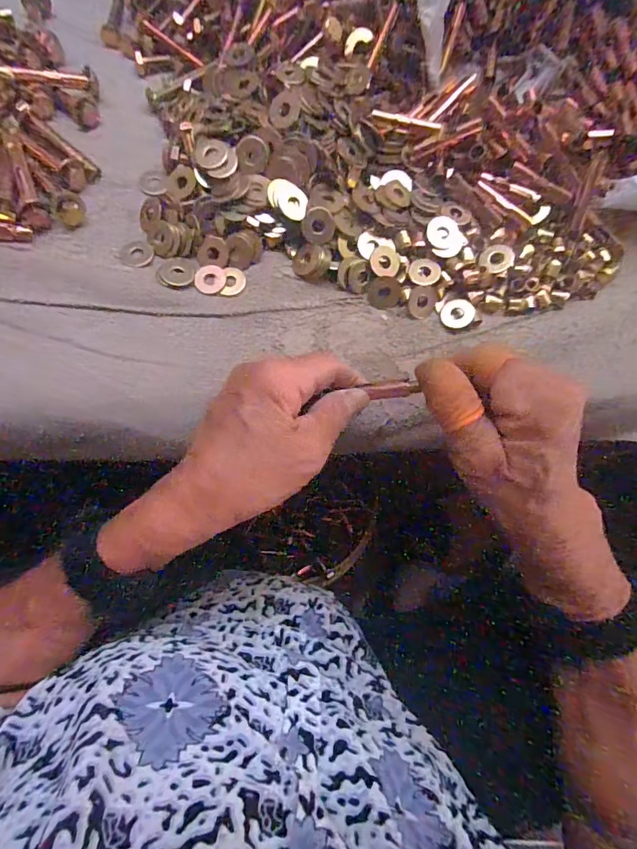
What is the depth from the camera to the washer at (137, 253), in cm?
28.3
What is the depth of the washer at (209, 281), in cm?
28.2
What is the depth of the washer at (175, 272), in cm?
27.9
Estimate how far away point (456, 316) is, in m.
0.285
